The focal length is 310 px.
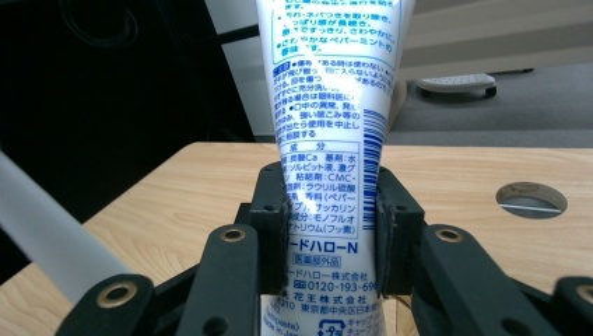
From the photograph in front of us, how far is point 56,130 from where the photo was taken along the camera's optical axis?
3.312 ft

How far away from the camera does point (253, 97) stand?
4.898 feet

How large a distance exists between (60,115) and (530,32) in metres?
1.58

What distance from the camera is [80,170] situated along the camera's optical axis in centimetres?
106.7

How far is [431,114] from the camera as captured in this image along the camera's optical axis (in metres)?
1.56

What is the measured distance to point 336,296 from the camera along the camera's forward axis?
0.248 feet

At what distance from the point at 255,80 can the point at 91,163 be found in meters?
0.76

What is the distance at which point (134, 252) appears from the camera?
36.7 centimetres

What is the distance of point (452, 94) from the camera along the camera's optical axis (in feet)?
5.46

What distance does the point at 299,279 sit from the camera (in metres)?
0.08

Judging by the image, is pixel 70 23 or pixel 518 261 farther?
pixel 70 23

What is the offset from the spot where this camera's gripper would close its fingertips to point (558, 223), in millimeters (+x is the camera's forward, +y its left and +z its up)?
(127, -199, -38)

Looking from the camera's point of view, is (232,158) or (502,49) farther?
(502,49)

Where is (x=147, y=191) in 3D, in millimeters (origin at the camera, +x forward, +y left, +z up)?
(494, 242, -38)

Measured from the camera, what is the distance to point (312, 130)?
0.08 m

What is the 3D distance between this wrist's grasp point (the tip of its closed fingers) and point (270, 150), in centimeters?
38.1

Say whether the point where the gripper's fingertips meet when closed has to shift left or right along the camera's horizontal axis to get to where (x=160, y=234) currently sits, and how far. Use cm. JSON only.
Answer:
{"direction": "left", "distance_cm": 18.0}

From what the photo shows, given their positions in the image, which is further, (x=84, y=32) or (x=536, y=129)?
(x=536, y=129)

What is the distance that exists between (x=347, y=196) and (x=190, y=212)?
1.202ft

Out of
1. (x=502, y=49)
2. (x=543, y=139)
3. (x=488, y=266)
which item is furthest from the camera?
(x=543, y=139)

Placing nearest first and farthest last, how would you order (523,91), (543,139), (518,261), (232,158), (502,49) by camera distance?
1. (518,261)
2. (232,158)
3. (502,49)
4. (543,139)
5. (523,91)

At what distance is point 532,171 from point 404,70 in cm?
106.8

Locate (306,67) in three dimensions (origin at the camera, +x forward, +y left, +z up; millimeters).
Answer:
(80, -3, 26)

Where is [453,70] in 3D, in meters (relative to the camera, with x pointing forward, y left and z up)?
(1.165, -0.608, 0.373)

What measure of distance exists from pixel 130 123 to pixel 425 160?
121.7 centimetres

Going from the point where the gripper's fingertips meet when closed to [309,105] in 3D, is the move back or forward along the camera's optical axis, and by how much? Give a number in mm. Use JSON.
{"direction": "back", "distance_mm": 33}

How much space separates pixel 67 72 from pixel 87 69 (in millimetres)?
67
